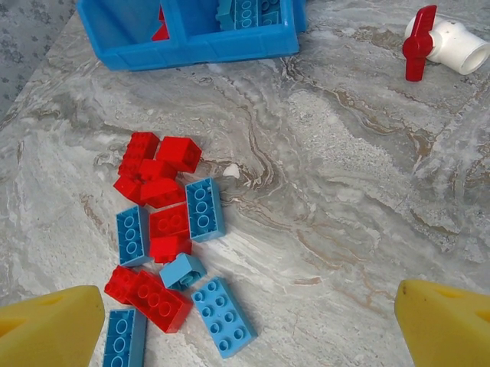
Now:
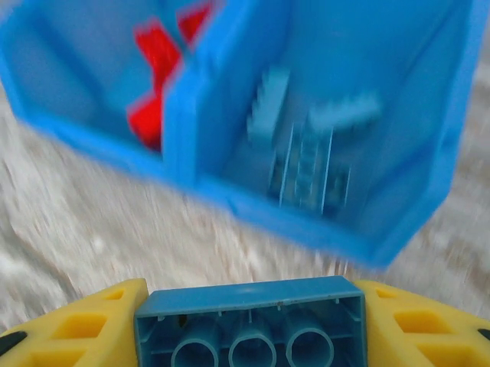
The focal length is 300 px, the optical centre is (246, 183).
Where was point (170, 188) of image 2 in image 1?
[184, 72]
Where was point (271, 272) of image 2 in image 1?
[248, 85]
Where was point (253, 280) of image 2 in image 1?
[239, 92]
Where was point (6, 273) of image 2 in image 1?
[106, 142]
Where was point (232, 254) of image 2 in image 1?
[224, 86]
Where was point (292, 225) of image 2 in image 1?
[240, 34]
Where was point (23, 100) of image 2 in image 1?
[98, 37]
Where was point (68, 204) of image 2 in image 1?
[131, 102]
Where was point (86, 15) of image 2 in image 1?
out of view
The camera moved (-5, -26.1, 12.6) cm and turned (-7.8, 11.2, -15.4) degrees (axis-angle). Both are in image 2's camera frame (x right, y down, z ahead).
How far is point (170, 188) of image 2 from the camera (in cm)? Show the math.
Match in image 1: (184, 72)
Lens distortion: small
Corrected for the turn = (184, 72) rotated by (7.8, -11.2, 15.4) degrees = (156, -7)
Parallax in y = -7 − 188 = -195 px
Pixels from centre = -7 − 183 = -190 px
Depth = (focal length × move down − pixels from centre × move ahead) / parallax = (300 × (-26.1) − (-190) × 12.6) / (-195) = (-7830 − (-2394)) / (-195) = -5436 / (-195) = 27.9 cm
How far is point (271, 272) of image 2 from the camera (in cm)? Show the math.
Match in image 1: (248, 85)
Lens distortion: small
Corrected for the turn = (248, 85) rotated by (7.8, -11.2, 15.4) degrees = (221, 33)
Parallax in y = 33 − 272 = -239 px
Pixels from centre = 33 − 183 = -150 px
Depth = (focal length × move down − pixels from centre × move ahead) / parallax = (300 × (-26.1) − (-150) × 12.6) / (-239) = (-7830 − (-1890)) / (-239) = -5940 / (-239) = 24.9 cm
